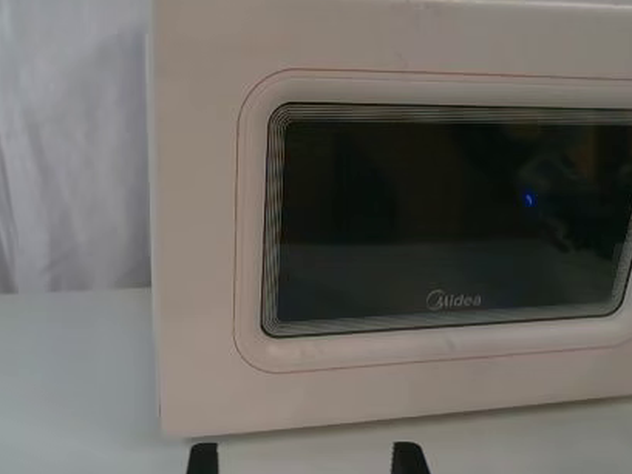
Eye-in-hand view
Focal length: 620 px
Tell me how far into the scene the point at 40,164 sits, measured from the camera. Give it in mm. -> 573 mm from the camera.
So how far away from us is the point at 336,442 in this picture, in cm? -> Maybe 36 cm.
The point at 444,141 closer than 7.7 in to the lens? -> No
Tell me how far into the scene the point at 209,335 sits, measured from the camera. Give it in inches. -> The camera is 12 in from the point at 209,335.
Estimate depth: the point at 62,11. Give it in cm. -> It's 54 cm away.
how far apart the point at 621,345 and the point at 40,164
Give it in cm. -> Somewhere around 51 cm.
